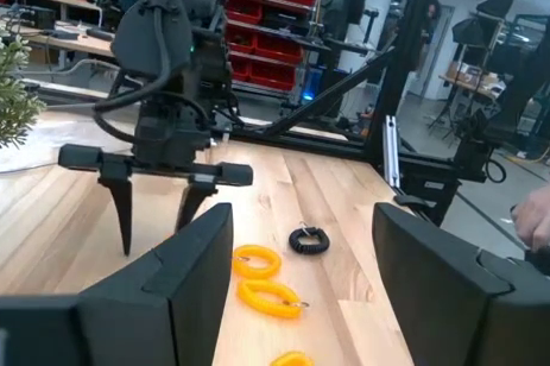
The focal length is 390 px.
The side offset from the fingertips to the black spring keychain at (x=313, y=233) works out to 4.2 centimeters to the right.
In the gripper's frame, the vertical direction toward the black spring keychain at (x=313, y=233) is down.
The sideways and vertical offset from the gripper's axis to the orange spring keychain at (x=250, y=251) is 3.4 centimeters to the left and 18.7 centimeters down.
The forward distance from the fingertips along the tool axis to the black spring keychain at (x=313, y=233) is 32.1 centimeters.
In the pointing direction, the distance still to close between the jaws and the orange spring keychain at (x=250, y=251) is 26.4 centimeters.
